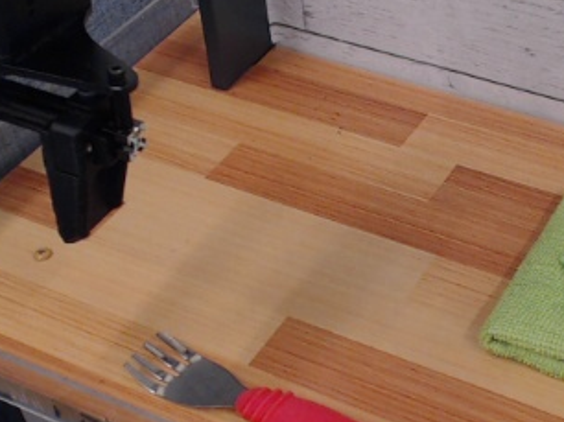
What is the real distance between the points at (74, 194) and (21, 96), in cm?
3.6
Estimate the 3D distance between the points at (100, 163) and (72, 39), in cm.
4.0
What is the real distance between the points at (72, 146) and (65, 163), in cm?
0.9
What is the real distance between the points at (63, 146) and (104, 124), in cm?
1.4
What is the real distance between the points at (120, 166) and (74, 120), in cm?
3.5
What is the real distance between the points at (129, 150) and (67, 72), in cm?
3.0
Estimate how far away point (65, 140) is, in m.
0.350
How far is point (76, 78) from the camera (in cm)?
34.3
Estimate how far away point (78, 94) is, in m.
0.355
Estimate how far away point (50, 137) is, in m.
0.352
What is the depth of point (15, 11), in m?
0.340
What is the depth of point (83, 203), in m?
0.368
